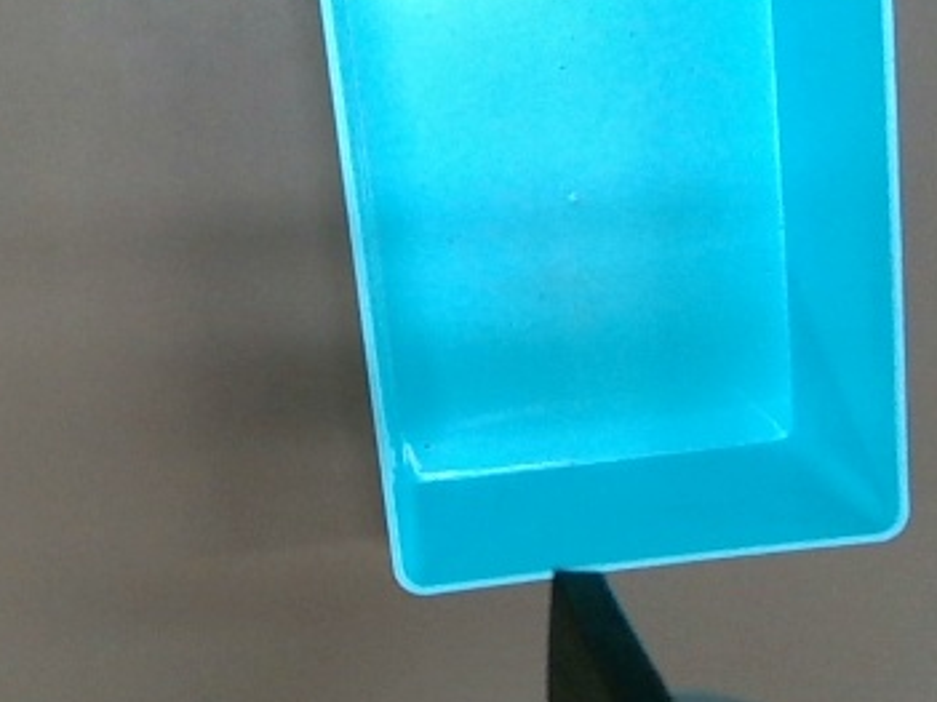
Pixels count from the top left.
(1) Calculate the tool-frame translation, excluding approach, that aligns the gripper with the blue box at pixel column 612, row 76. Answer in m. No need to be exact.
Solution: 0.16 meters to the right, then 0.09 meters up
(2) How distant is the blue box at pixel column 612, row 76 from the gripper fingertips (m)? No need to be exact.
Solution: About 0.43 meters
